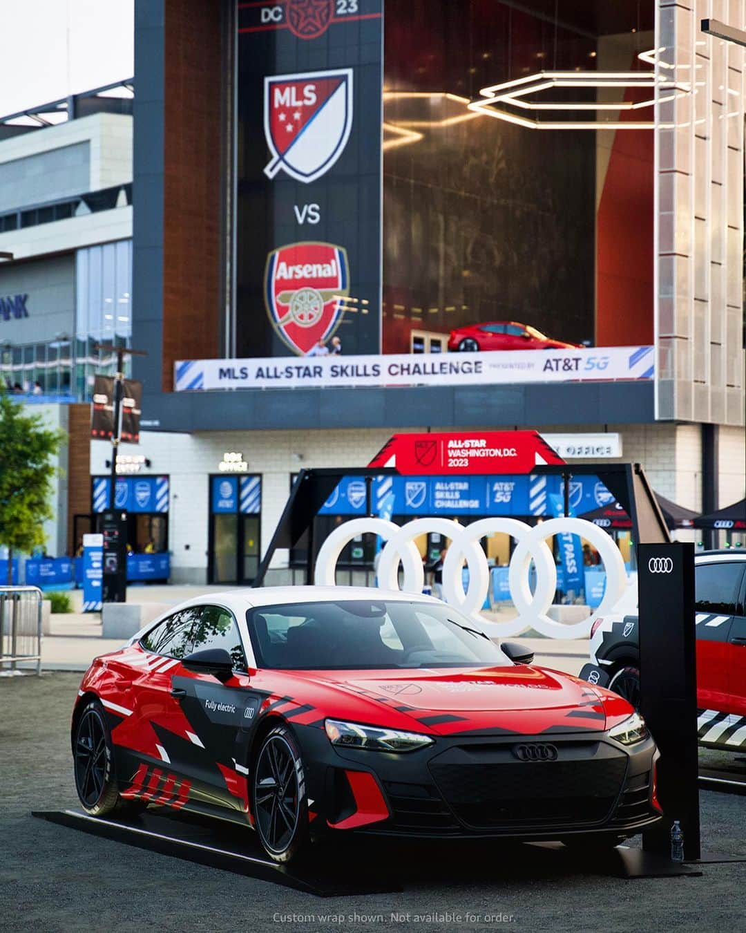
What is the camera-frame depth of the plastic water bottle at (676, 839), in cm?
810.2
